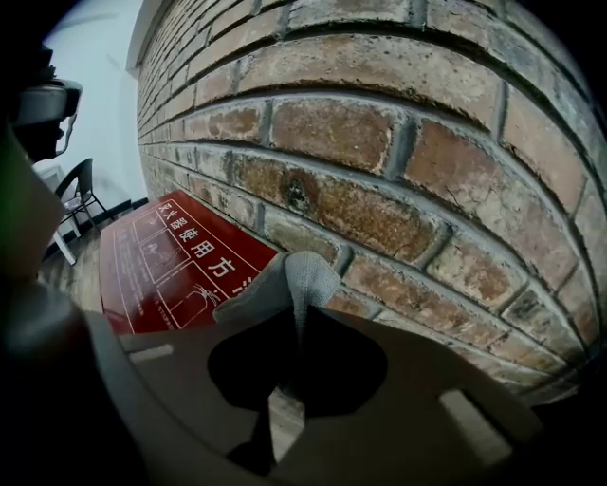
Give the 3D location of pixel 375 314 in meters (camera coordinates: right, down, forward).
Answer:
(0.086, 0.094, 0.152)

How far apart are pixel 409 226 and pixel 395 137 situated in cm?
6.5

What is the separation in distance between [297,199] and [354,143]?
7.2 centimetres

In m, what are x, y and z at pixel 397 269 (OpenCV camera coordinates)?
(0.084, 0.028, 0.114)

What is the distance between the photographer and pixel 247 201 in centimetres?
18.1

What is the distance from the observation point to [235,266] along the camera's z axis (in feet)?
0.439

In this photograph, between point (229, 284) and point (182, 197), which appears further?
point (182, 197)

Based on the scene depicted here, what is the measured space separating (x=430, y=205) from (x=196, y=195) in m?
0.380

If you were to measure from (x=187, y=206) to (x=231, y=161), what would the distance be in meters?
0.121

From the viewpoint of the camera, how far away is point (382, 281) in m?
0.128

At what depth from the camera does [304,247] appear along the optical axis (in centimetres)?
16.2

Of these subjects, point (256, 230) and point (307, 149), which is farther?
point (256, 230)

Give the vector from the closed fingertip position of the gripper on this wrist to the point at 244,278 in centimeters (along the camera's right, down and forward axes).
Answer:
(-5.0, -1.5, 1.9)

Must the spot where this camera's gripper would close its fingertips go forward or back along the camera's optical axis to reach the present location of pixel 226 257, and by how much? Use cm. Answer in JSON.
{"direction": "forward", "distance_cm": 3.3}

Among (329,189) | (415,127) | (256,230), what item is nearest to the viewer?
(415,127)

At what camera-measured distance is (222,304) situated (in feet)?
0.354

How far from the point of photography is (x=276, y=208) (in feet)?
0.520

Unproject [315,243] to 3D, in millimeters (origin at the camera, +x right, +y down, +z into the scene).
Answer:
(11, 6, 152)

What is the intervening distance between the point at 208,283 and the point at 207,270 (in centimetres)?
1.6

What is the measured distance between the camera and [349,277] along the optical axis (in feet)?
0.485

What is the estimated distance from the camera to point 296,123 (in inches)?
4.06

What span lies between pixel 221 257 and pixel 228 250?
12mm

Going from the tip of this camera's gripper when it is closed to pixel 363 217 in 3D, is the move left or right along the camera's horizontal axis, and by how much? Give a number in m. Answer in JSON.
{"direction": "right", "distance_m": 0.056}

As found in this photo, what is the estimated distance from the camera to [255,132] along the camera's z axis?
126 millimetres

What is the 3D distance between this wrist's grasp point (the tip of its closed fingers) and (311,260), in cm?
3.8

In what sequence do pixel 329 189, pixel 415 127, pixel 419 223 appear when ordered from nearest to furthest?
pixel 415 127 < pixel 419 223 < pixel 329 189
